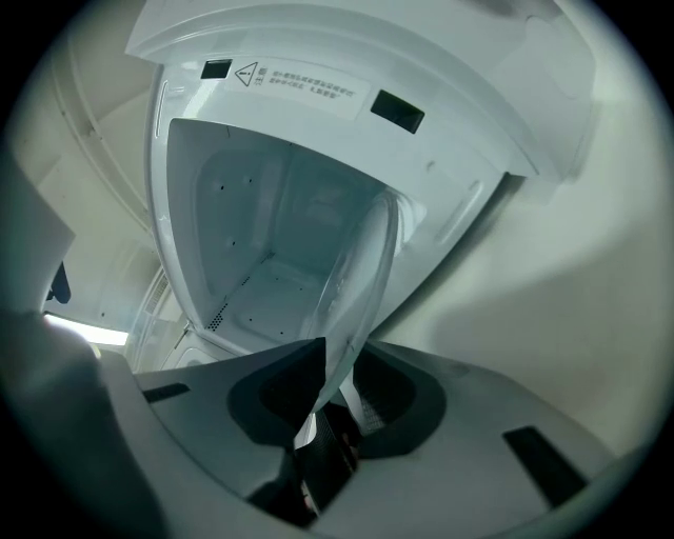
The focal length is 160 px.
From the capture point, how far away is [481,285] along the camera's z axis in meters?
0.074

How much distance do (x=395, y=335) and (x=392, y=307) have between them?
39 millimetres

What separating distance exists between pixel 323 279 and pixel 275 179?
0.268 meters

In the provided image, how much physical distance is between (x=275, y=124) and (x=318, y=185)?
0.902 ft

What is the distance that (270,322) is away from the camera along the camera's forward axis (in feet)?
0.918

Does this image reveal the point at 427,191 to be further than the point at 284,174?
No

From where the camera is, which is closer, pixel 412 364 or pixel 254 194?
pixel 412 364

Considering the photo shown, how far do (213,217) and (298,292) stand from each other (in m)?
0.246

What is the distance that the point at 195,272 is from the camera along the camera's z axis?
0.499 feet

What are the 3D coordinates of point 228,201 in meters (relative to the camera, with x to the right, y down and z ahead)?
(-0.158, -0.092, 0.193)

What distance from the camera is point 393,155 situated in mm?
62

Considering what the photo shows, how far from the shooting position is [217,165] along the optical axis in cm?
12.9

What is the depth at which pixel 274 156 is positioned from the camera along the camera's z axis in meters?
0.236

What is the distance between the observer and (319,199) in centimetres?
33.0

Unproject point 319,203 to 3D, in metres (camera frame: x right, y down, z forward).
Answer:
(-0.041, -0.136, 0.336)

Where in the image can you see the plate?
(360, 295)

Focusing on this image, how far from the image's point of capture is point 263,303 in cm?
30.5

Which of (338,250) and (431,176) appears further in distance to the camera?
(338,250)
